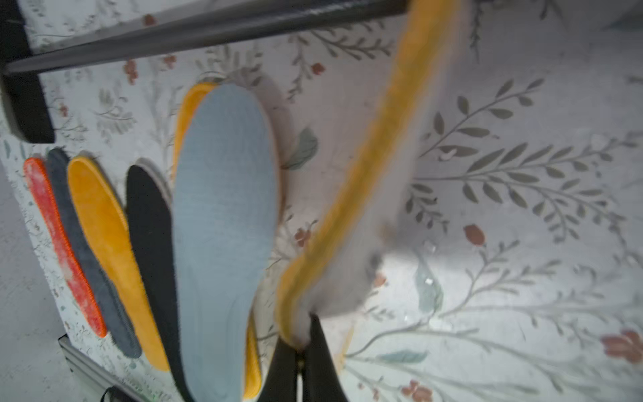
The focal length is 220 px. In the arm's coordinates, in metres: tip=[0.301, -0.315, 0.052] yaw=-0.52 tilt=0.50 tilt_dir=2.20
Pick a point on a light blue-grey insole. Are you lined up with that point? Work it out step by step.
Light blue-grey insole: at (226, 189)
Going straight down, the gripper lands at: (339, 271)
Error right in the image ~ -0.073 m
Error up in the image ~ 0.041 m
Image right, in the arm's axes = (cos(yaw), sin(yaw)) = (cos(-0.52), sin(-0.52)) = (0.868, -0.497)
Image up, in the arm's axes = (-sin(yaw), cos(yaw)) = (0.497, 0.868)
Move = error right * image right + error up * image up = -0.073 * (0.868, -0.497) + 0.041 * (0.497, 0.868) = (-0.043, 0.072) m
New position = tip + move = (0.301, -0.315) + (-0.043, 0.072) = (0.258, -0.243) m
Distance to move = sqrt((-0.043)**2 + 0.072**2) = 0.084 m
Lined up (within 0.02 m)? 0.084 >= 0.02, so no
